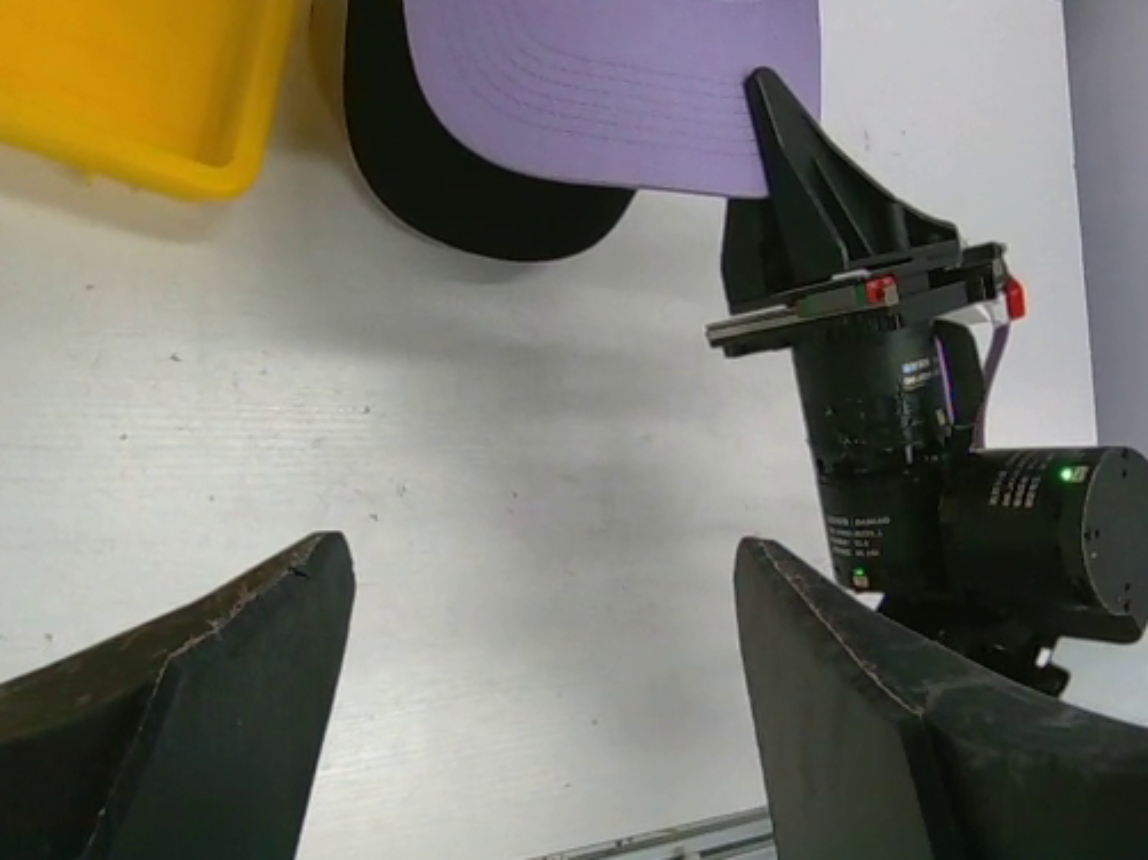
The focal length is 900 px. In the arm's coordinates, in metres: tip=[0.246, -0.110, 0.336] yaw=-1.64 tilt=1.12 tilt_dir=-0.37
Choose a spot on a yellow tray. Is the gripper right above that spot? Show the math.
Yellow tray: pixel (104, 35)
Where the gripper would land: (202, 578)
Error right in the image ≈ -0.062 m
Error up in the image ≈ 0.251 m
Image right, in the arm's axes = (cos(yaw), sin(yaw)) = (cos(-1.64), sin(-1.64)) = (-0.069, -0.998)
Image up, in the arm's axes = (-sin(yaw), cos(yaw)) = (0.998, -0.069)
Move = error right · image right + error up · image up = -0.062 · (-0.069, -0.998) + 0.251 · (0.998, -0.069) = (0.255, 0.045) m
New position = tip + move = (0.246, -0.110) + (0.255, 0.045) = (0.501, -0.065) m
Length of the move = √(0.255² + 0.045²) = 0.259 m
Lined up (within 0.02 m)? 0.259 ≥ 0.02, so no
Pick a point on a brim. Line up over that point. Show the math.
Brim: pixel (572, 72)
Where the gripper would land: (202, 578)
Error right in the image ≈ 0.072 m
Error up in the image ≈ 0.167 m
Image right, in the arm's axes = (cos(yaw), sin(yaw)) = (cos(-1.64), sin(-1.64)) = (-0.069, -0.998)
Image up, in the arm's axes = (-sin(yaw), cos(yaw)) = (0.998, -0.069)
Move = error right · image right + error up · image up = 0.072 · (-0.069, -0.998) + 0.167 · (0.998, -0.069) = (0.162, -0.083) m
New position = tip + move = (0.246, -0.110) + (0.162, -0.083) = (0.408, -0.193) m
Length of the move = √(0.162² + (-0.083)²) = 0.182 m
Lined up already (within 0.02 m)? 0.182 ≥ 0.02, so no
